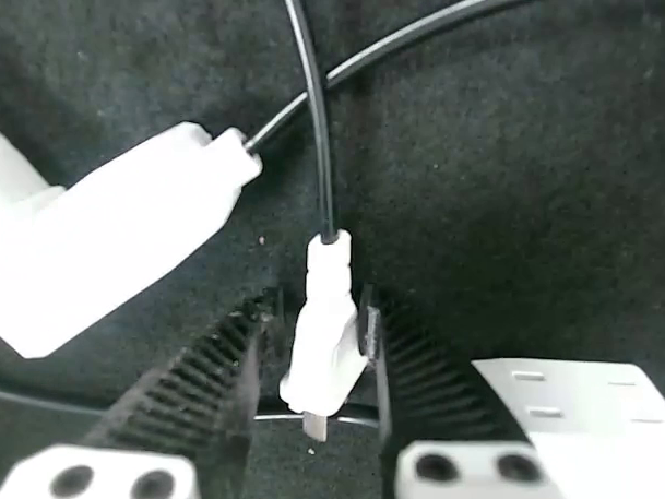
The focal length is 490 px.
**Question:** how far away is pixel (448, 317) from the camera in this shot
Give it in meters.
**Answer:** About 0.121 meters.

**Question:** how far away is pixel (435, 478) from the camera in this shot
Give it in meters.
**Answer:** About 0.076 meters.

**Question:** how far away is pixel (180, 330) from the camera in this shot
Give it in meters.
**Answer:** About 0.125 meters.

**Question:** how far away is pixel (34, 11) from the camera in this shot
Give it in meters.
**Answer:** About 0.090 meters.

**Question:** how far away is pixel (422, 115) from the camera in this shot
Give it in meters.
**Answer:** About 0.098 meters.

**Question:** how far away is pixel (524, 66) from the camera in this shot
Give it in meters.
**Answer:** About 0.093 meters.

